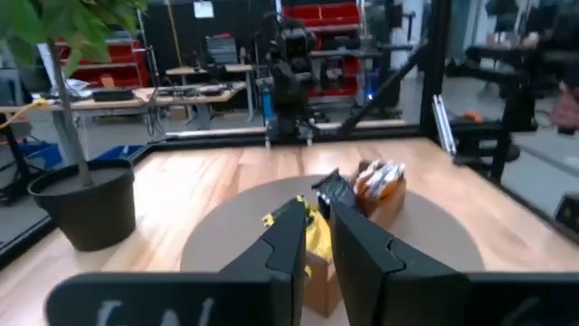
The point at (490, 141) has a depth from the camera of 75.9 cm.
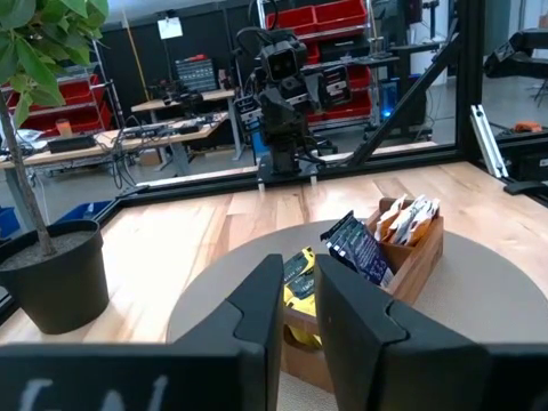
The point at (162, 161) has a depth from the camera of 401.9 cm.
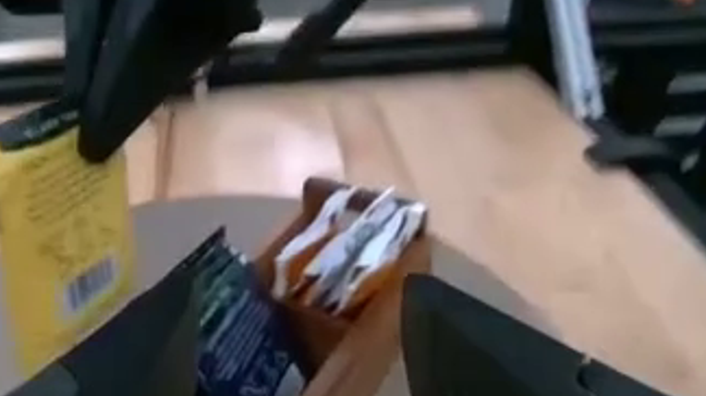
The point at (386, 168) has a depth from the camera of 53.6 cm.
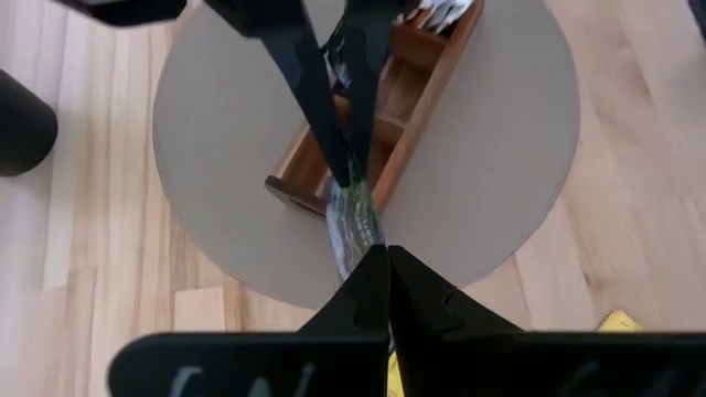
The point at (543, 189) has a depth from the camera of 28.2 cm.
